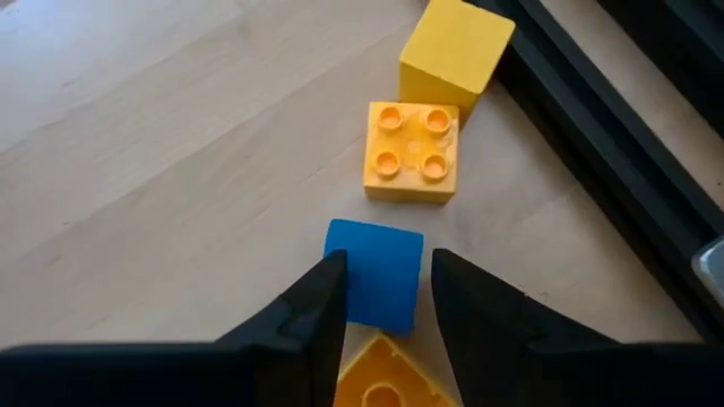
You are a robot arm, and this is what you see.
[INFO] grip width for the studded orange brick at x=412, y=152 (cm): 3.2
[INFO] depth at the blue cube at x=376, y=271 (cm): 11.1
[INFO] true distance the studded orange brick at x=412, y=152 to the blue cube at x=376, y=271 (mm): 45
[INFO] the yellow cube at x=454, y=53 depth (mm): 124
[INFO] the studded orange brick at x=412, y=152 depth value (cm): 12.9
